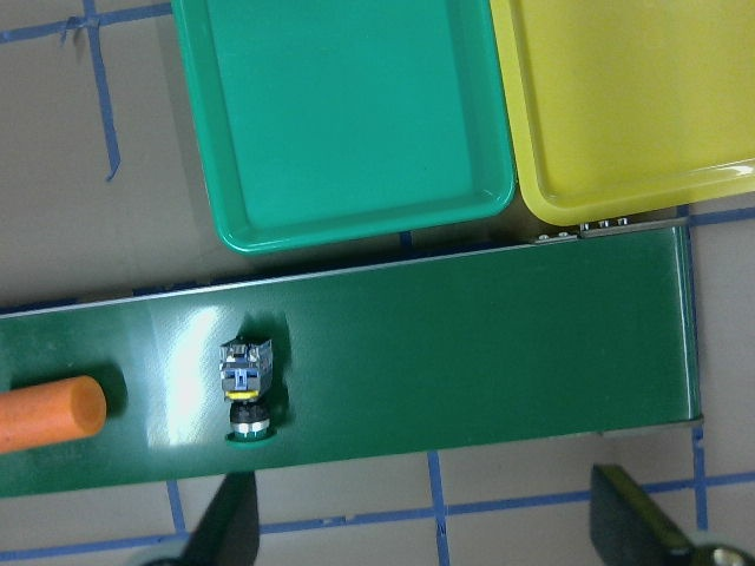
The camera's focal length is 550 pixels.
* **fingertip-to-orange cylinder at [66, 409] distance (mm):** 350
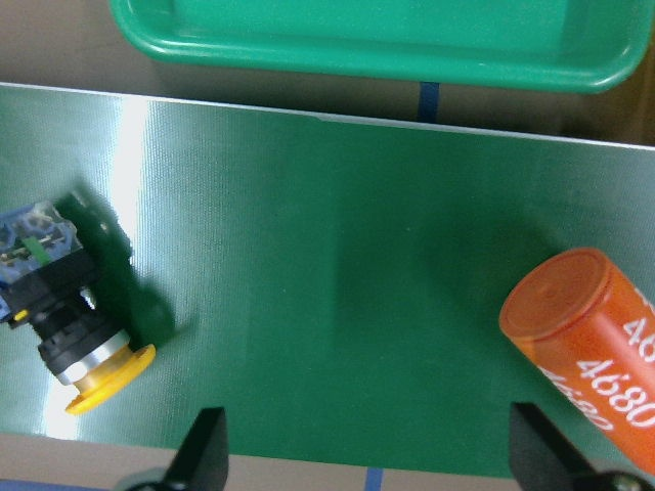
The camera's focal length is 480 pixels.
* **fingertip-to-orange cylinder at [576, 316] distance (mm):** 77
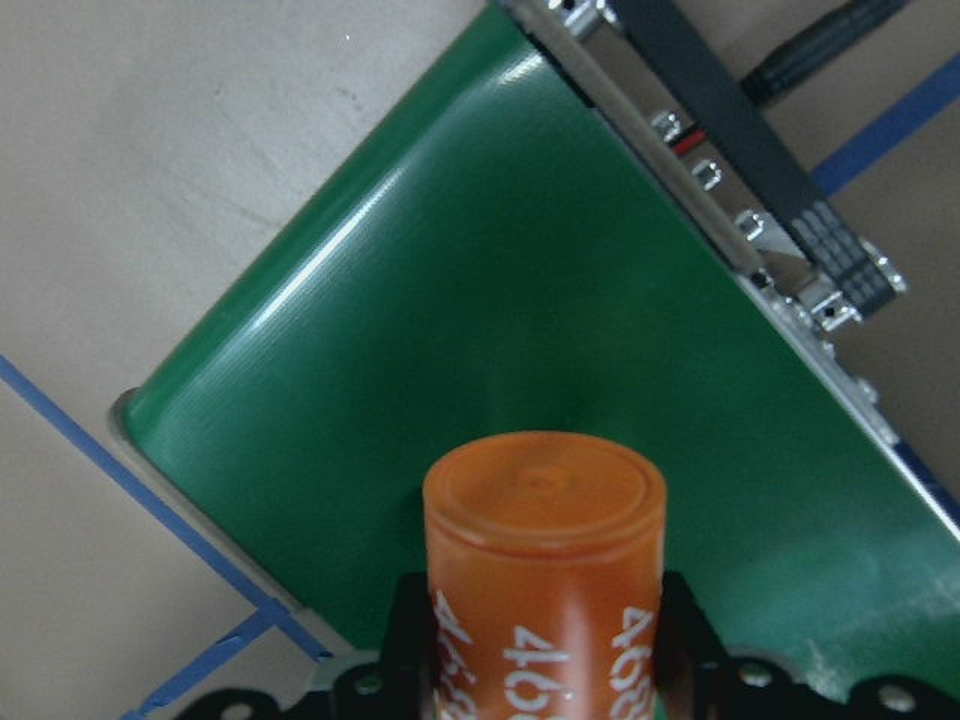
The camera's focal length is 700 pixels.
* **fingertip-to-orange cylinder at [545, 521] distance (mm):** 48
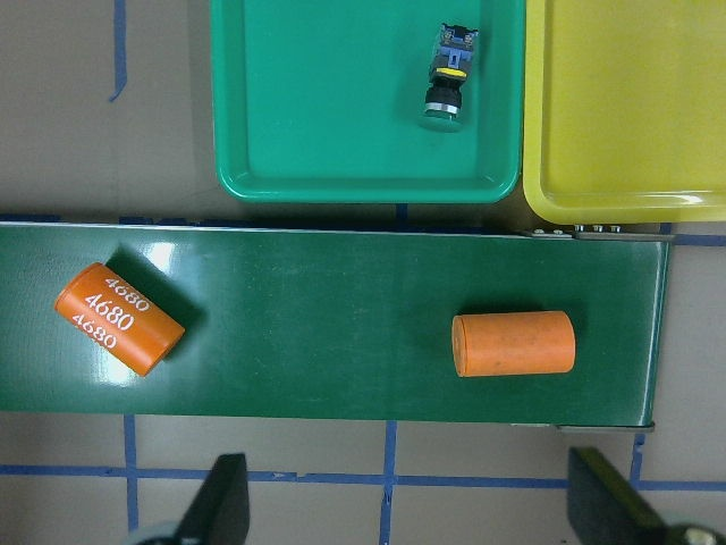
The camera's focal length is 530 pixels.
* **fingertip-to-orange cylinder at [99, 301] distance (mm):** 306
